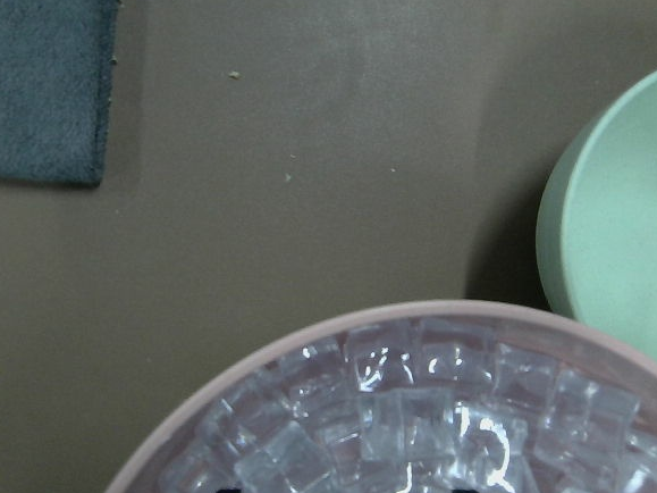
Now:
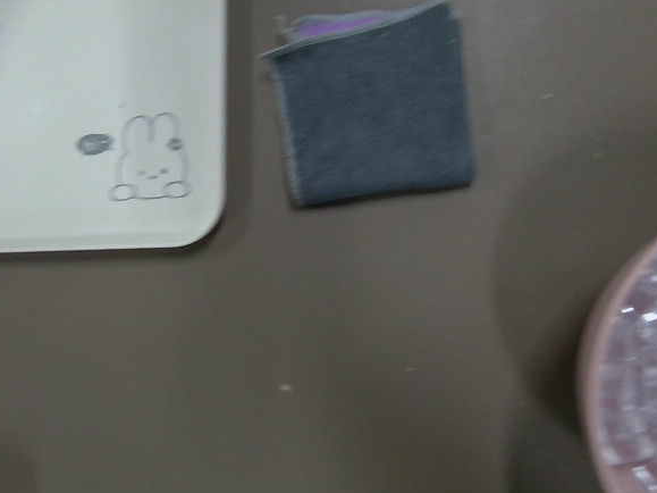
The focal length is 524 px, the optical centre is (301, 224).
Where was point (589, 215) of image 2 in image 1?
[258, 265]
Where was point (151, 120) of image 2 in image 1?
out of view
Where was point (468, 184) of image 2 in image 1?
[91, 186]
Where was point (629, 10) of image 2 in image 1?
out of view
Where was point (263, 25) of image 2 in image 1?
out of view
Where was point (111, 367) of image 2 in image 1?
out of view
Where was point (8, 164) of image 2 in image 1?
out of view
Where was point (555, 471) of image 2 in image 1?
out of view
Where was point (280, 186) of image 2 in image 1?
out of view
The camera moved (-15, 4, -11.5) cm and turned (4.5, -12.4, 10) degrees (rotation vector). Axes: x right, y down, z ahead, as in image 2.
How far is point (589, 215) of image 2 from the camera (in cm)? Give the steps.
In image 1: (258, 265)
Lens distortion: small
Corrected for the turn = (258, 265) rotated by (-4.5, 12.4, -10) degrees = (383, 304)
Parallax in x = 383 - 589 = -206 px
Pixels from centre = 383 - 301 = 82 px
Depth = (focal length × move right - pixels from centre × move ahead) / parallax = (524 × (-15) - 82 × (-11.5)) / (-206) = (-7860 - (-943)) / (-206) = -6917 / (-206) = 33.6 cm
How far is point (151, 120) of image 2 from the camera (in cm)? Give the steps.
In image 1: out of view, so can't triangulate
Estimated depth ≈ 38.8 cm
